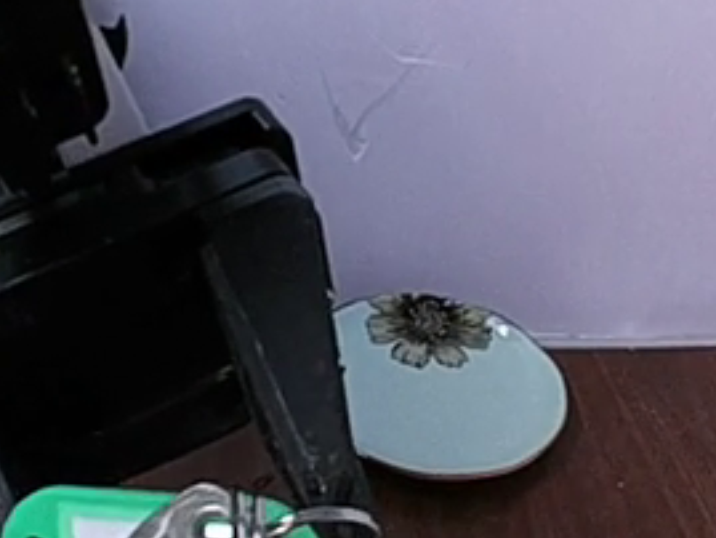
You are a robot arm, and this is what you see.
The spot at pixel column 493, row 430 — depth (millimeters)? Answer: Depth: 628 millimeters.
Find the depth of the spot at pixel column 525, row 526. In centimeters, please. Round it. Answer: Estimated at 57 centimeters.
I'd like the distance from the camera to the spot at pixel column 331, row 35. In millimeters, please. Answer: The camera is 642 millimeters from the spot at pixel column 331, row 35.
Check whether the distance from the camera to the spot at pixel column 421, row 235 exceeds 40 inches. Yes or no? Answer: no
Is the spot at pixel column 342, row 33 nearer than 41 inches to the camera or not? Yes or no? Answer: yes
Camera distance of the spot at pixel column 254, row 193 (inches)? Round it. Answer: Depth: 6 inches.
